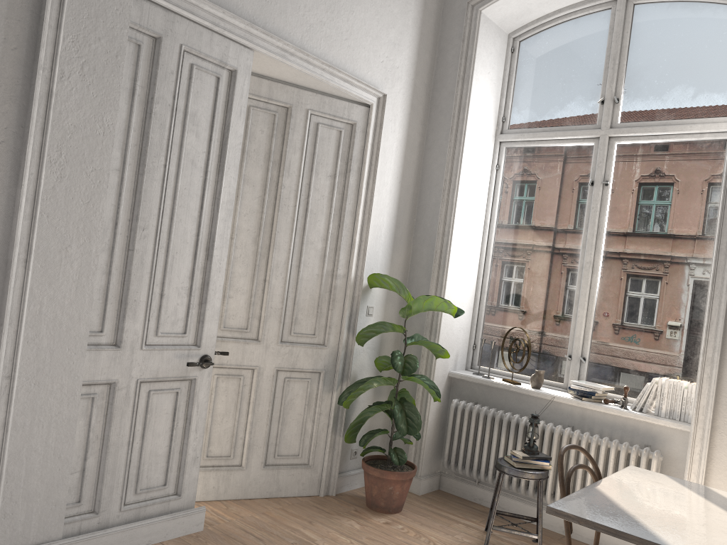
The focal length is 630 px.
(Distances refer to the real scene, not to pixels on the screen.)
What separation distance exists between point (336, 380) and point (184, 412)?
48.5 inches

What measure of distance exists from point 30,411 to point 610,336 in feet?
12.1

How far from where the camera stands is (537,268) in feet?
16.1

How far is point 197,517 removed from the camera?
363 cm

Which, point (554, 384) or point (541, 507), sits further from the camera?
point (554, 384)

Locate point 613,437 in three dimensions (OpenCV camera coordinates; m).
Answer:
(1.67, 1.07, 4.21)

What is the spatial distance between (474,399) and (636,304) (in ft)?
4.52

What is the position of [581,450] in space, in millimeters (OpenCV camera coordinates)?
(1048, 830, 3032)

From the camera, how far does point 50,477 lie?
298cm

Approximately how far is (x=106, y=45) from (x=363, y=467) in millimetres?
3045

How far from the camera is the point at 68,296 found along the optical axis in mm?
2958

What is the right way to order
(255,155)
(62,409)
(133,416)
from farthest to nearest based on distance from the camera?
(255,155)
(133,416)
(62,409)

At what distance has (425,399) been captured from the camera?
4.84m

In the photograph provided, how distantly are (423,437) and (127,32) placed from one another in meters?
3.39

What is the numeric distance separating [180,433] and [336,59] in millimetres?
2560

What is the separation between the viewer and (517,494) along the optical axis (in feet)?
15.1

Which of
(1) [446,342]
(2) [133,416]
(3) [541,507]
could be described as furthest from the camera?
(1) [446,342]

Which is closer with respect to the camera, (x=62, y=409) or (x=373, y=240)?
(x=62, y=409)

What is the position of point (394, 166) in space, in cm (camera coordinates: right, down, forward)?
(23, -85, 477)

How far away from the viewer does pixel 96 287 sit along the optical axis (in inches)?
122

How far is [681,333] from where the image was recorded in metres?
4.22

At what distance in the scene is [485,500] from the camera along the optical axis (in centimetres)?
473

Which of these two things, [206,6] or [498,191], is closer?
[206,6]
